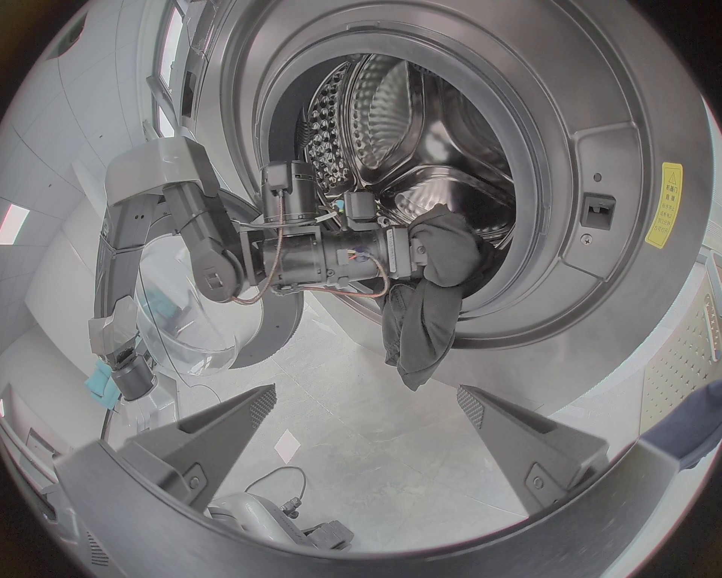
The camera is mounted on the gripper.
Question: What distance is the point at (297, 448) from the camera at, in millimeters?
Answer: 475 millimeters

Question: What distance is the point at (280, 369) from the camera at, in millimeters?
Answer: 745 millimeters

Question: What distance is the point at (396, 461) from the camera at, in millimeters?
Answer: 367 millimeters

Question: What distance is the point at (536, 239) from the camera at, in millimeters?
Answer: 111 millimeters

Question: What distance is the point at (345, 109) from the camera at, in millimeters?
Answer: 352 millimeters

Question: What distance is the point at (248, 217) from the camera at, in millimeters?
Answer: 283 millimeters

